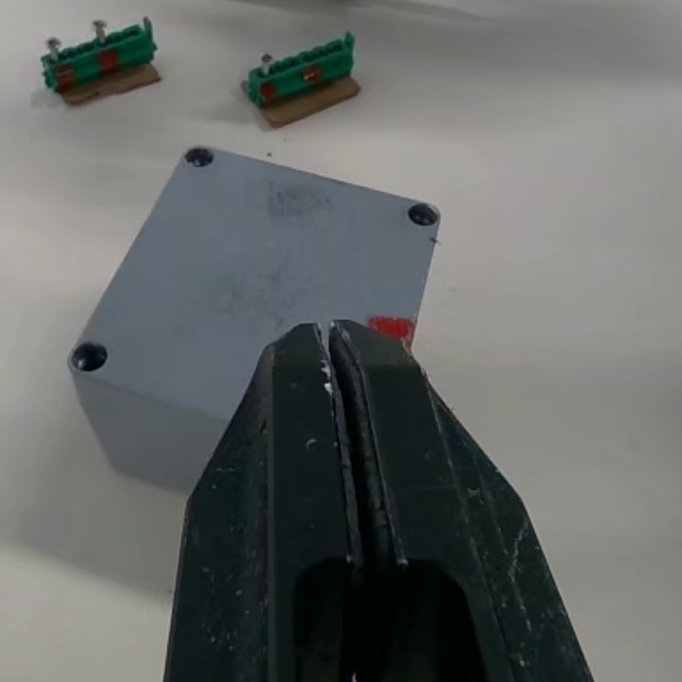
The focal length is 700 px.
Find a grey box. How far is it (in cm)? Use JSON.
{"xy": [251, 247], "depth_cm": 17.9}
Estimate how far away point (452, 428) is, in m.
0.07
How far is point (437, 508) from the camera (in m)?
0.06
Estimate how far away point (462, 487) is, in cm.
6.4
